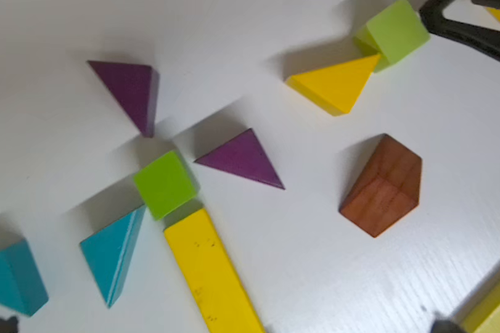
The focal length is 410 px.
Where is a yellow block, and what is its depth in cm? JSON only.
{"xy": [229, 315], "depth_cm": 25.3}
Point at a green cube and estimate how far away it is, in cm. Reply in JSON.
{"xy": [163, 181], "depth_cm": 24.4}
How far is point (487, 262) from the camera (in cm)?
26.7
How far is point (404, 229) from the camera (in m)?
0.269
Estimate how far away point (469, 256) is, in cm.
26.7
